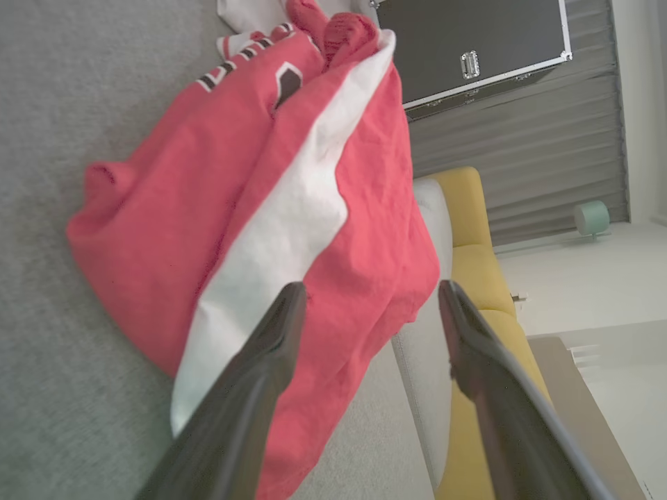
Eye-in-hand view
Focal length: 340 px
> How far is it from the garment at (258, 194) over to the surface at (627, 386)?
A. 225.1cm
B. 434.6cm
C. 839.2cm
A. 225.1cm
> what is distance between the surface at (621, 60) and the surface at (643, 379)
A. 65.7cm
B. 134.9cm
C. 567.7cm
D. 276.7cm
D. 276.7cm
> Say the depth of the garment at (258, 194).
A. 8.2cm
B. 19.0cm
C. 12.5cm
D. 28.8cm
C. 12.5cm
> Say the depth of the surface at (155, 314).
A. 12.4cm
B. 5.9cm
A. 12.4cm
> Tell me how far into the scene the seat cushion at (8, 209) sits, measured from the camera.
A. 10.8cm
B. 19.9cm
C. 5.9cm
A. 10.8cm
> Find the depth of the surface at (627, 386).
A. 156.3cm
B. 297.4cm
C. 565.9cm
D. 1076.7cm
A. 156.3cm
> Tell me the distance from the camera to the surface at (621, 60).
A. 573.4cm
B. 270.2cm
B. 270.2cm
> is the surface at (559, 471) behind the surface at (643, 379) depth-wise
A. No
B. Yes
A. No
